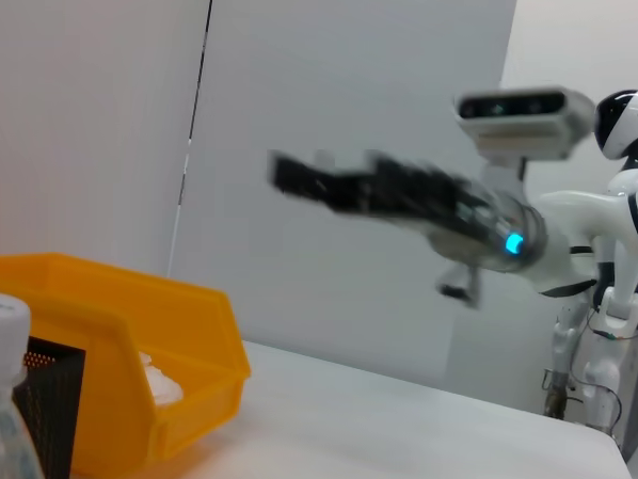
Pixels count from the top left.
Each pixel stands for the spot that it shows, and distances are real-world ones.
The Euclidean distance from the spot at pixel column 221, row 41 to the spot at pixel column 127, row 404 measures 59.9cm.
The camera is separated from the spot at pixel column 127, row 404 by 41.5cm.
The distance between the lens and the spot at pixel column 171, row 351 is 54.3cm.
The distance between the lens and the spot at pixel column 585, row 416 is 174.0cm.
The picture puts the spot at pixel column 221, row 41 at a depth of 88.2cm.
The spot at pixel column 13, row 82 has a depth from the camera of 58.4cm.
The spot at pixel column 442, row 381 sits 81.4cm from the camera.
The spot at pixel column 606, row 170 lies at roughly 232.5cm from the camera.
